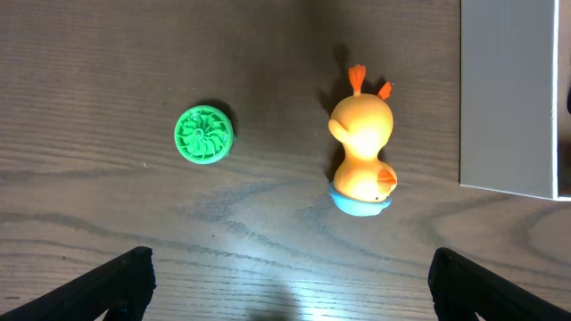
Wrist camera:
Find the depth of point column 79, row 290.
6.4cm
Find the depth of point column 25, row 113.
27.9cm
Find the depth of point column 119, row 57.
27.9cm
